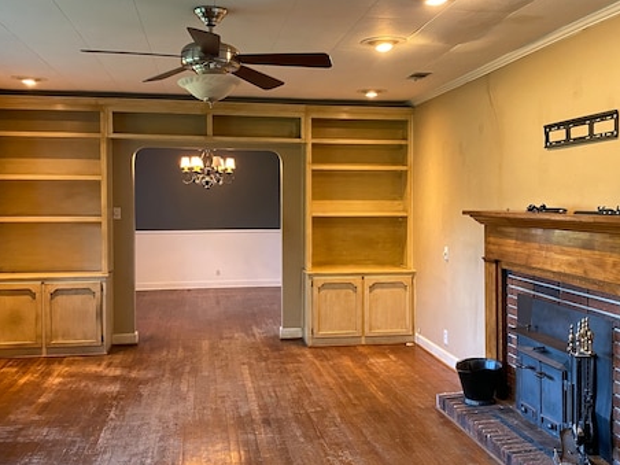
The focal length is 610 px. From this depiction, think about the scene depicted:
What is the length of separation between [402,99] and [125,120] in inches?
113

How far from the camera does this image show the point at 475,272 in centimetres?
496

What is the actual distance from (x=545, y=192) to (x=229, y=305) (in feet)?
19.4

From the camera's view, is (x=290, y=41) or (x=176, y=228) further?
(x=176, y=228)

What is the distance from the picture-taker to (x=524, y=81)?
4162 mm

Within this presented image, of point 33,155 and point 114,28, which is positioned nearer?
point 114,28

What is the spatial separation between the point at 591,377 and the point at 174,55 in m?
3.33

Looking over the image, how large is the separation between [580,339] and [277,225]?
8019 mm

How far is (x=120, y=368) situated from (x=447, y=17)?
4.12 m

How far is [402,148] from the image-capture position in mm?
6724

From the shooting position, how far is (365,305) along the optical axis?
639cm

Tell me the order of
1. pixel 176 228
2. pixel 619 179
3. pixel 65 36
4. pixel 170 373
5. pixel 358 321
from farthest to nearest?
1. pixel 176 228
2. pixel 358 321
3. pixel 170 373
4. pixel 65 36
5. pixel 619 179

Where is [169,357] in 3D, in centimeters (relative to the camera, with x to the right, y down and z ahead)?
(-137, 121, 599)

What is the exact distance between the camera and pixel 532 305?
396cm

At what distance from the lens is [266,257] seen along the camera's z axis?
10.9 metres

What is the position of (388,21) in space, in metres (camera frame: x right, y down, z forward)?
(0.46, -1.22, 3.49)

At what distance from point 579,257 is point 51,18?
3.25 m

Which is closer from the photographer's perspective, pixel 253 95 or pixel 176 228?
pixel 253 95

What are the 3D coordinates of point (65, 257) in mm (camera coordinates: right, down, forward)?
(-2511, 252, 6317)

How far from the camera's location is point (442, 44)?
159 inches

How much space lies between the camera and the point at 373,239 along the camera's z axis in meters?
6.84

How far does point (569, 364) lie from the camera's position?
11.0ft

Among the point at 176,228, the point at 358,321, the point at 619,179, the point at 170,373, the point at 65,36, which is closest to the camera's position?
the point at 619,179
